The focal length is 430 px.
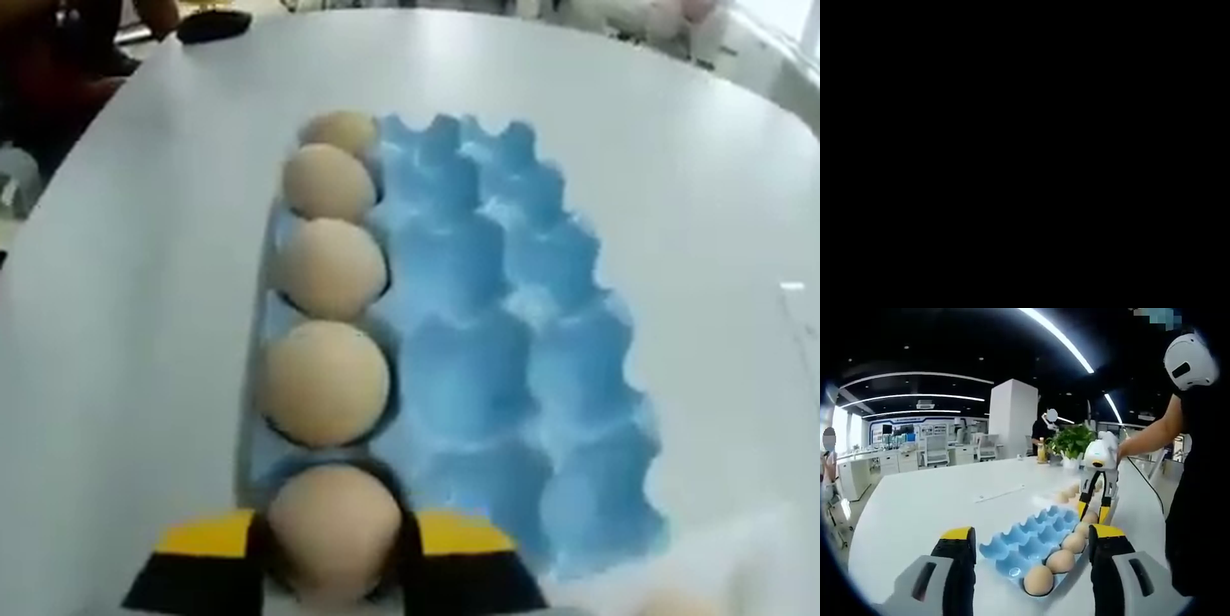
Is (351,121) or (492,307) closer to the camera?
(492,307)

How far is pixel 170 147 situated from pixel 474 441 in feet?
0.93

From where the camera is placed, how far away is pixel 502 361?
0.15 m

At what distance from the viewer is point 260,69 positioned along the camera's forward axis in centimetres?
33.4

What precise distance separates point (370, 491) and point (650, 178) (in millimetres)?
299

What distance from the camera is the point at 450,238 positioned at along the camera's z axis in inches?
7.18

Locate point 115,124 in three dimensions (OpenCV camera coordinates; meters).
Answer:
(-0.257, -0.172, 0.286)

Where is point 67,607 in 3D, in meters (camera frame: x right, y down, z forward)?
(-0.131, 0.125, 0.095)

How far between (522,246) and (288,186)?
0.10 meters

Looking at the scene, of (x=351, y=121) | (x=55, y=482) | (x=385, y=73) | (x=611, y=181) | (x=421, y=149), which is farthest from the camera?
(x=385, y=73)

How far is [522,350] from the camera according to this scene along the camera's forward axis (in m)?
0.15

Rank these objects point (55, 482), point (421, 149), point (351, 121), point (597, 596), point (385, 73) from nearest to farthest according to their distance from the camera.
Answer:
point (597, 596) < point (55, 482) < point (351, 121) < point (421, 149) < point (385, 73)

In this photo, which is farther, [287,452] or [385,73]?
[385,73]

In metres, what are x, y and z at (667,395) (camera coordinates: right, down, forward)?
(0.129, 0.041, 0.178)

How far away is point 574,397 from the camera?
0.500 feet

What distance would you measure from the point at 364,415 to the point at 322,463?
0.81 inches

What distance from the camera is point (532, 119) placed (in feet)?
0.99

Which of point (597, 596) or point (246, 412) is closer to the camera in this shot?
point (597, 596)

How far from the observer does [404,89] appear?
31.2 centimetres

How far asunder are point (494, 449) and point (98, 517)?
0.16 m

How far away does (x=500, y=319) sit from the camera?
0.15 m

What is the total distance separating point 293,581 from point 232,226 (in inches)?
7.17

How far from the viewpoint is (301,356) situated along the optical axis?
0.391 ft
